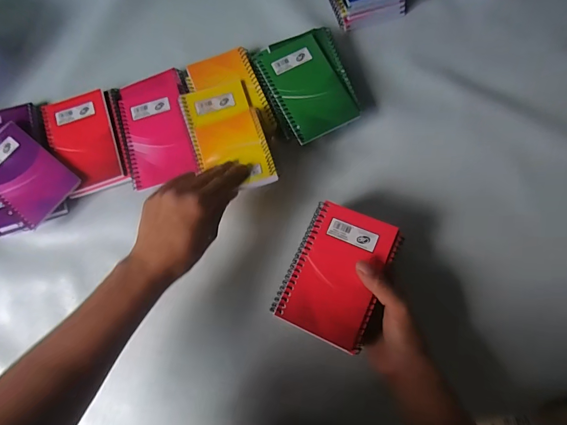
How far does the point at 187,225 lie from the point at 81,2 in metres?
0.43

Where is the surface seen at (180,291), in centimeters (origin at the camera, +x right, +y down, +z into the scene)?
(-12.4, 9.5, 42.9)

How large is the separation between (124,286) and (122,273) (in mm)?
14

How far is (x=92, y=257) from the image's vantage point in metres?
0.44

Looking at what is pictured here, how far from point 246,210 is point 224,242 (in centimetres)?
4.9

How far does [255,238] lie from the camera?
44.9 centimetres

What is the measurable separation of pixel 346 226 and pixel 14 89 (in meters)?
0.49

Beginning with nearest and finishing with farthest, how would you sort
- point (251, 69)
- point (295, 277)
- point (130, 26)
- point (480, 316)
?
point (295, 277) < point (480, 316) < point (251, 69) < point (130, 26)

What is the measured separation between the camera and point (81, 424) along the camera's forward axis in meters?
0.39

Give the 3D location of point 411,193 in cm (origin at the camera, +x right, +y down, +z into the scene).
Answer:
(16.2, -2.4, 45.0)

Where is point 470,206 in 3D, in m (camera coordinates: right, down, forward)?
(0.232, -0.007, 0.442)

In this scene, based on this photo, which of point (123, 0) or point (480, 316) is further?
point (123, 0)

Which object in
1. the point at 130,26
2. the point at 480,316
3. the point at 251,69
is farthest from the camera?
the point at 130,26

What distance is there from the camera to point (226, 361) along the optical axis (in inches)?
16.40

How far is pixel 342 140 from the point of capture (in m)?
0.47

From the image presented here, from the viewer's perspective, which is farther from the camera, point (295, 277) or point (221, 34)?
point (221, 34)

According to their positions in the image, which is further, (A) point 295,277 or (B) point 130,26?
(B) point 130,26

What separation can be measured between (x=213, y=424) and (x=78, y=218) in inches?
11.82

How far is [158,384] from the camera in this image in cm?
40.5

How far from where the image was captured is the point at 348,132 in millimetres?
467

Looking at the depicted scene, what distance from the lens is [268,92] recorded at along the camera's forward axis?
45.4 cm

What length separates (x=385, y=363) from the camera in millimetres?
339

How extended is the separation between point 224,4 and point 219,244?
0.38m
